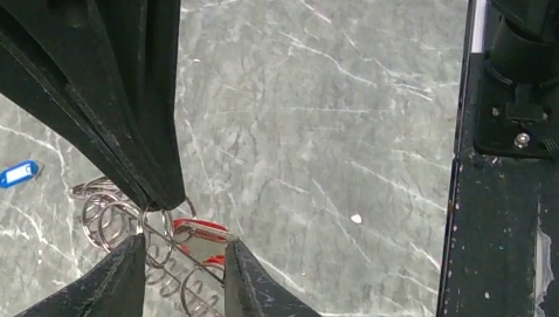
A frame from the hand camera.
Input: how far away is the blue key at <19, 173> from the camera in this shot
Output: Measured from the camera, the blue key at <19, 173> is 0.520 m away.
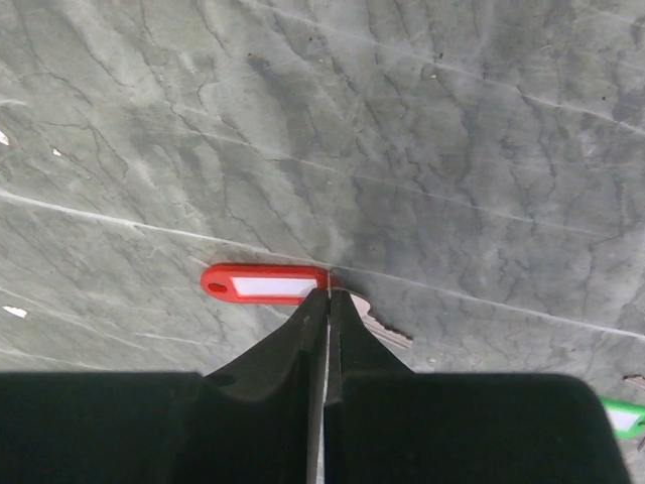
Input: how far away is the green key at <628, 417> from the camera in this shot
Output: Measured from the camera, the green key at <628, 417> is 0.205 m away.
